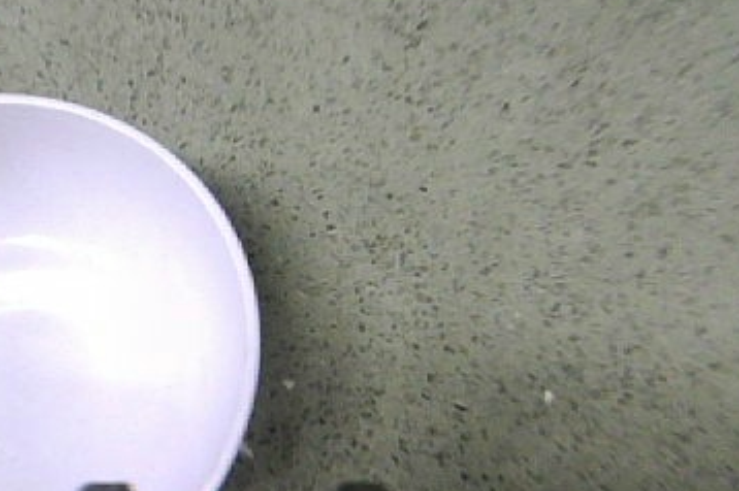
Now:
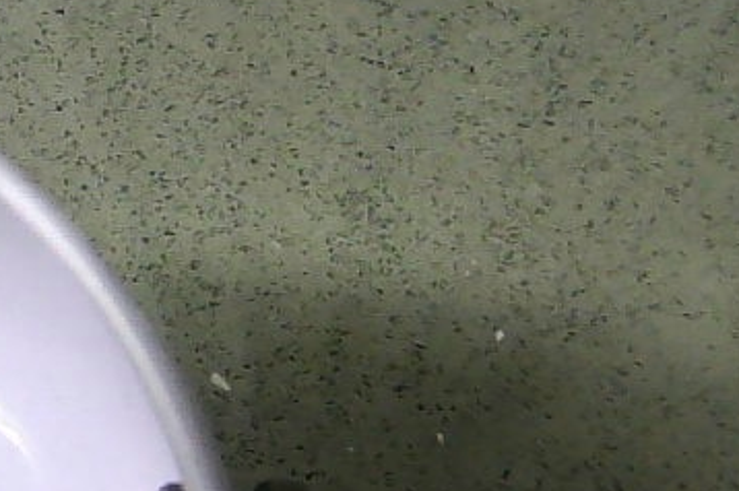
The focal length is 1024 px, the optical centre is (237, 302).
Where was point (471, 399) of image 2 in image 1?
[520, 466]
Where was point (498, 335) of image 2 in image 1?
[546, 396]
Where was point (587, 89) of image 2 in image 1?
[630, 128]
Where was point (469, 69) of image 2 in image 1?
[503, 105]
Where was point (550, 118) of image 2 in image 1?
[592, 159]
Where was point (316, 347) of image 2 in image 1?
[348, 408]
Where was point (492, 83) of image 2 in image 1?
[528, 121]
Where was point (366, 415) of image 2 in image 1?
[405, 485]
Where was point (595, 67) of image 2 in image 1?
[638, 104]
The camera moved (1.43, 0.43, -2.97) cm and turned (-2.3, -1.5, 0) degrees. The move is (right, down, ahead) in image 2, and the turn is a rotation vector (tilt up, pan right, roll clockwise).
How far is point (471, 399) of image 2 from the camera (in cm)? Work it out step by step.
Same point in image 1: (520, 466)
Lens distortion: small
With the camera's turn undone = (520, 466) rotated by (2.3, 1.5, 0) degrees = (547, 425)
Shift in x = 547 - 471 = 76 px
Pixels from centre = 547 - 237 = 310 px
Depth = (focal length * move right - pixels from centre * move ahead) / shift = (1024 * 1.43 - 310 * (-2.97)) / 76 = (1464.32 - (-920.7)) / 76 = 2385.02 / 76 = 31.4 cm
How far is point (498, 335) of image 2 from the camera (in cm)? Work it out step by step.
Same point in image 1: (546, 396)
Lens distortion: small
With the camera's turn undone = (546, 396) rotated by (2.3, 1.5, 0) degrees = (575, 355)
Shift in x = 575 - 498 = 77 px
Pixels from centre = 575 - 237 = 338 px
Depth = (focal length * move right - pixels from centre * move ahead) / shift = (1024 * 1.43 - 338 * (-2.97)) / 77 = (1464.32 - (-1003.86)) / 77 = 2468.18 / 77 = 32.1 cm
